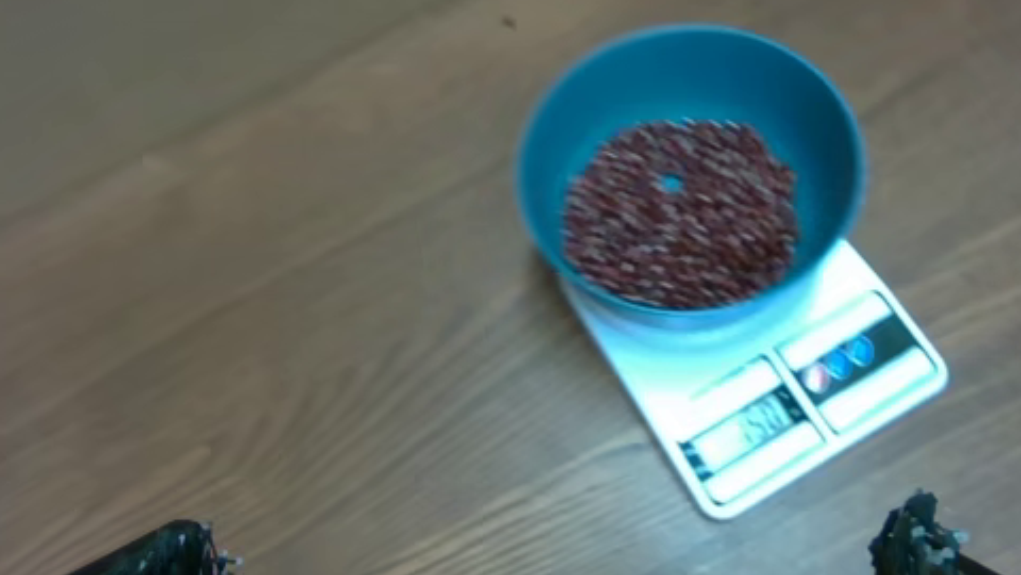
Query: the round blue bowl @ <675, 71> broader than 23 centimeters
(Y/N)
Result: N
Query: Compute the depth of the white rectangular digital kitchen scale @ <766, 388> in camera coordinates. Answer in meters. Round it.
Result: 0.37 meters
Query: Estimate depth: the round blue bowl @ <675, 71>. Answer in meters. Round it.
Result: 0.39 meters
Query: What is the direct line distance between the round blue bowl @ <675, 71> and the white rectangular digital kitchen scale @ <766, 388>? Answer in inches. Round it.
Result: 7 inches
